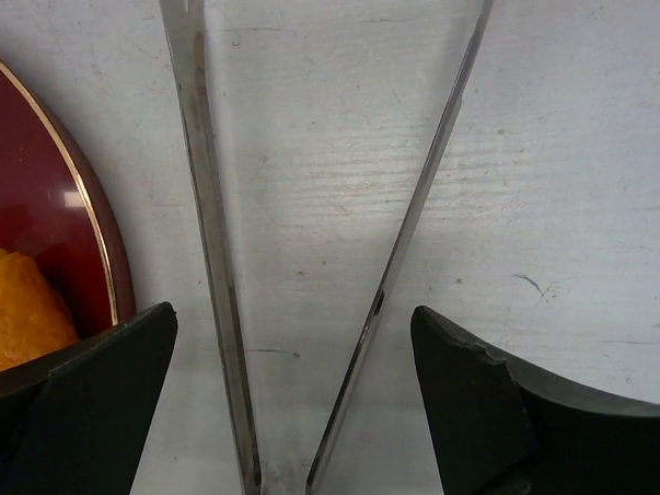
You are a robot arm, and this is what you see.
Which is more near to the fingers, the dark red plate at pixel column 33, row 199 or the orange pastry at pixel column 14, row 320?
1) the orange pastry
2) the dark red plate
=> 1
